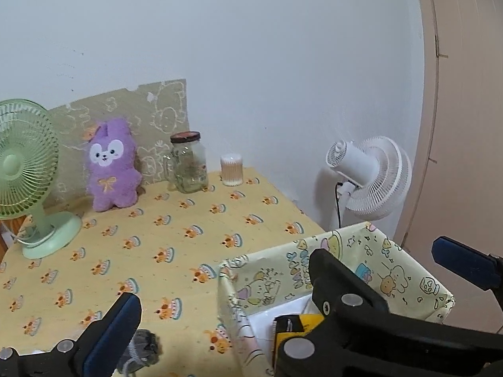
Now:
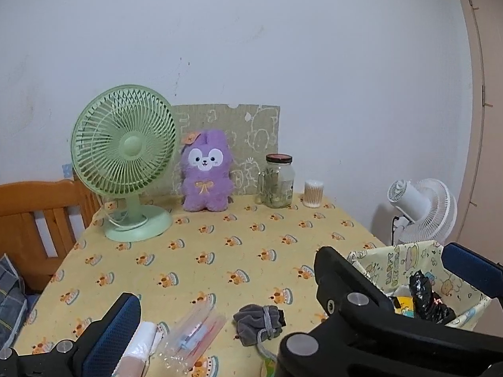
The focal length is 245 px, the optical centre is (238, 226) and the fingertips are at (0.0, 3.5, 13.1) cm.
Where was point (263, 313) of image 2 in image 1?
[130, 341]
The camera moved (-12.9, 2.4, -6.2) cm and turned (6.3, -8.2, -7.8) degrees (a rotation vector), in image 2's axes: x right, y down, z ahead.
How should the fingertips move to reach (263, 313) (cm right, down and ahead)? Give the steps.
In image 1: (130, 341)
Lens distortion: too large to triangulate
Depth: about 28.1 cm
Right of the camera: about 3.0 cm
Down from the camera: about 10.5 cm
From the fingertips = (right, down, depth) - fingertips = (3.0, 10.5, 28.1) - (0.0, 3.5, 13.1) = (3.0, 7.0, 15.0) cm
Between the fingers? no
